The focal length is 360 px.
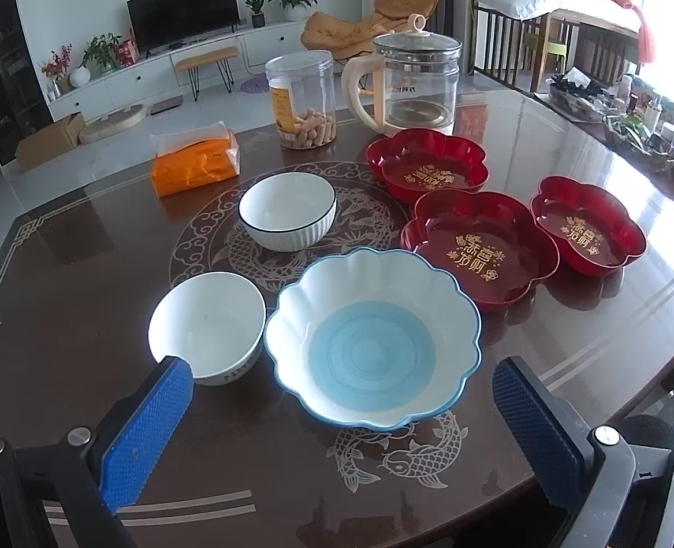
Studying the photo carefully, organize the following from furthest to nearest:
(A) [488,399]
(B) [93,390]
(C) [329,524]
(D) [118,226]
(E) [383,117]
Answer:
(E) [383,117] > (D) [118,226] > (B) [93,390] > (A) [488,399] > (C) [329,524]

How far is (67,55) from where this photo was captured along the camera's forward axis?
187.6cm

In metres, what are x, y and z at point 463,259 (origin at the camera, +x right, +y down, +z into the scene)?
(0.144, -0.016, 0.389)

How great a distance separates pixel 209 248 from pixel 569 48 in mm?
3359

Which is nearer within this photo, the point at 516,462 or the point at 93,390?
the point at 516,462

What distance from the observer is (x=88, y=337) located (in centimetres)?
35.8

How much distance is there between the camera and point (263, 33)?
2.26 meters

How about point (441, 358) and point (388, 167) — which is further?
point (388, 167)

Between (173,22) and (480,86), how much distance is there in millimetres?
2383

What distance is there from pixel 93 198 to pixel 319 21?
1986mm

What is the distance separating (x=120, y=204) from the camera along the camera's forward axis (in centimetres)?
54.2

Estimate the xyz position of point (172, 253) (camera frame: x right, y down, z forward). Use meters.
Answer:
(-0.222, -0.026, 0.444)

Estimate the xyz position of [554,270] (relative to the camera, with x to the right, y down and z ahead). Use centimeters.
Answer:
(22.7, -0.1, 32.4)

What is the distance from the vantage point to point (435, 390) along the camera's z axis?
277 mm

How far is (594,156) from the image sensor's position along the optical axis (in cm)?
54.5

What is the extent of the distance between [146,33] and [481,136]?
2.81m

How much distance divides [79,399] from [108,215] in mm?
347

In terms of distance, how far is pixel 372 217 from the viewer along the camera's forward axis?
0.46m

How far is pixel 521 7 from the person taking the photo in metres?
1.25

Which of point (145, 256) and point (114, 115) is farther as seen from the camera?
point (114, 115)

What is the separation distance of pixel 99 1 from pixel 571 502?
3360 millimetres

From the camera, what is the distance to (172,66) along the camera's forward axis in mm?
2205

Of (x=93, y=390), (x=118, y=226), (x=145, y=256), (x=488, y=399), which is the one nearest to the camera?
(x=488, y=399)
